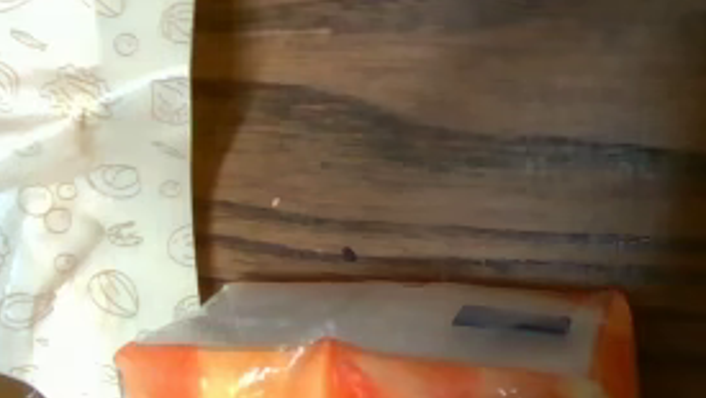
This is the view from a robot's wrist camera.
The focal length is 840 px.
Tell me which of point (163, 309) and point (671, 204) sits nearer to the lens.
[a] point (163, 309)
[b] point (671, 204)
b
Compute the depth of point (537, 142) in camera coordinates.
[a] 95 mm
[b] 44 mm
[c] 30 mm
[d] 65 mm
a
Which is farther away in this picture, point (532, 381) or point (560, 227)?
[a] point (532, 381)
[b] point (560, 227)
b
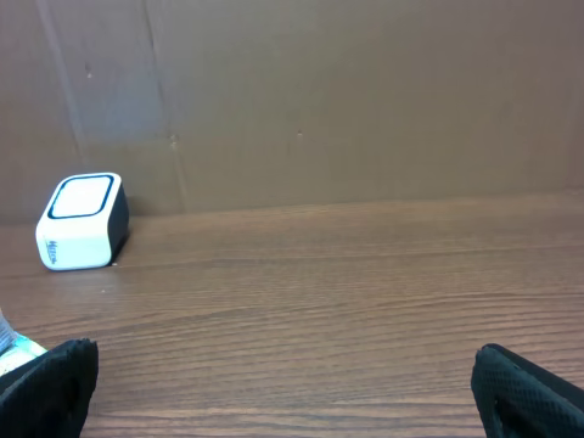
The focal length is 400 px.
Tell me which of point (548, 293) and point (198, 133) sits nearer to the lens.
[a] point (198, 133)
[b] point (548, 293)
b
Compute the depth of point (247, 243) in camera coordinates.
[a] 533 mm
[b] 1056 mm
a
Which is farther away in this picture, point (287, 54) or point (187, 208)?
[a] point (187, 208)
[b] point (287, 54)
a
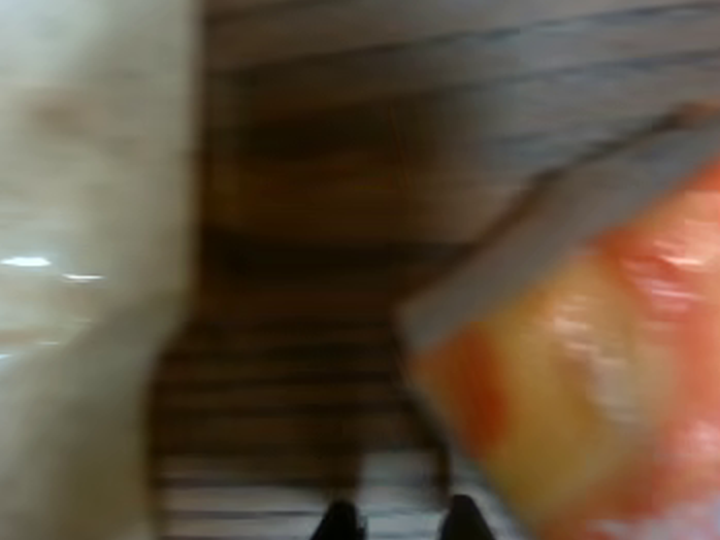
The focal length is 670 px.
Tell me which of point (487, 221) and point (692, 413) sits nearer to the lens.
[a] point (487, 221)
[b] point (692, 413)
b
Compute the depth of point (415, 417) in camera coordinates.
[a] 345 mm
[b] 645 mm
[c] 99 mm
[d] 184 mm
c
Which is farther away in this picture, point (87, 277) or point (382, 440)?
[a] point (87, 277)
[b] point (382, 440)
b
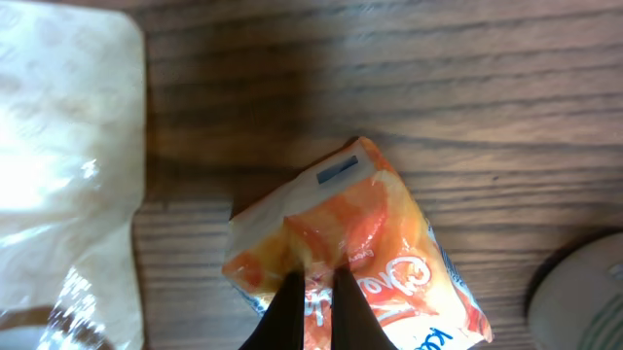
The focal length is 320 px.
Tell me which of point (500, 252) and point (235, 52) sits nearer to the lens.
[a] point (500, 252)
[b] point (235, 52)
b
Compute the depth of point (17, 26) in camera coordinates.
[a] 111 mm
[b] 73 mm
b
